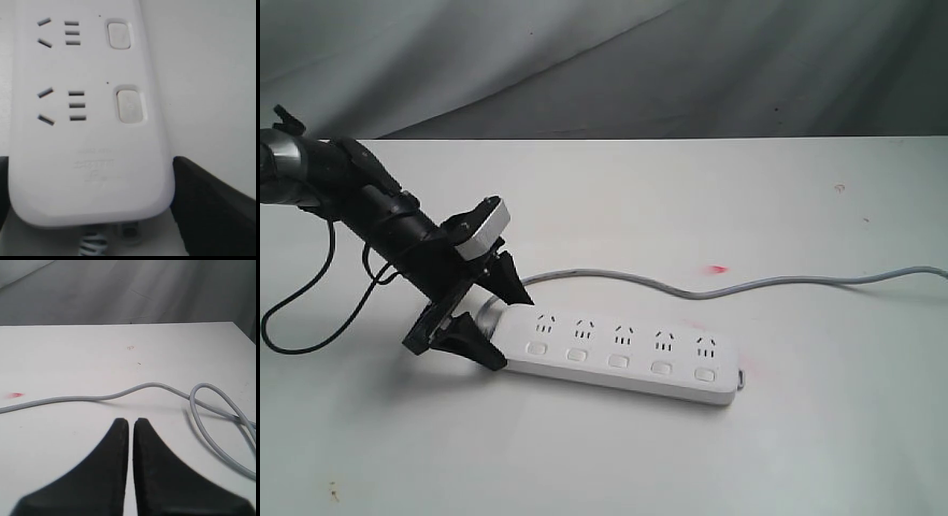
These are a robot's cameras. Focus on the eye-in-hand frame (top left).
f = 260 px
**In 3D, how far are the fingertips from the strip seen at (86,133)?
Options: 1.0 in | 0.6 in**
1.0 in

